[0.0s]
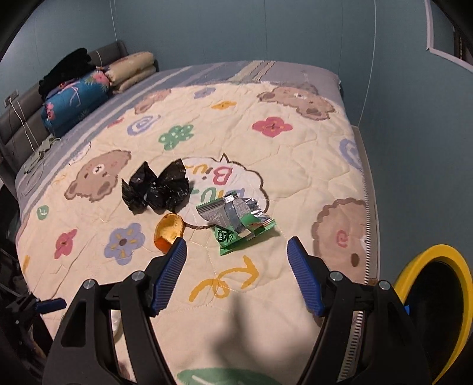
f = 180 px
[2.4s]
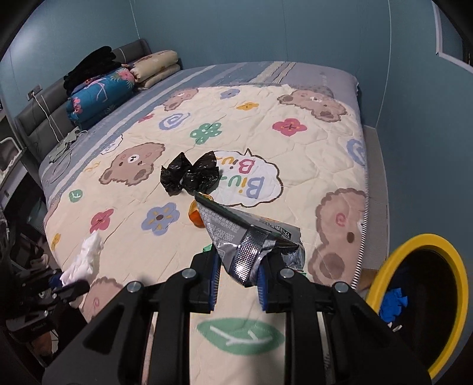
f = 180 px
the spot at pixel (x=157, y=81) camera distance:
142.9 centimetres
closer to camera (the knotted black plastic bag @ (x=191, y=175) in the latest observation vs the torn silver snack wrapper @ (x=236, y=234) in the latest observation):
The torn silver snack wrapper
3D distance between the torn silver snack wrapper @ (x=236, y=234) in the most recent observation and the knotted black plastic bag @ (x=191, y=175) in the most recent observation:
27.0 centimetres
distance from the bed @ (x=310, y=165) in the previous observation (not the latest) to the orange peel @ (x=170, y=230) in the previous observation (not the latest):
24.9 centimetres
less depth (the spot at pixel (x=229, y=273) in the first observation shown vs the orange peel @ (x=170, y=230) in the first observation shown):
The spot at pixel (x=229, y=273) in the first observation shown
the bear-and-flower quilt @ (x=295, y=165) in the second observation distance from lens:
34.2 centimetres
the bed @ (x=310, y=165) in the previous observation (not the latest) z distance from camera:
29.1 centimetres
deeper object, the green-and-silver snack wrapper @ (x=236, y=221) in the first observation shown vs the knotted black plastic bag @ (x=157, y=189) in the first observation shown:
The knotted black plastic bag
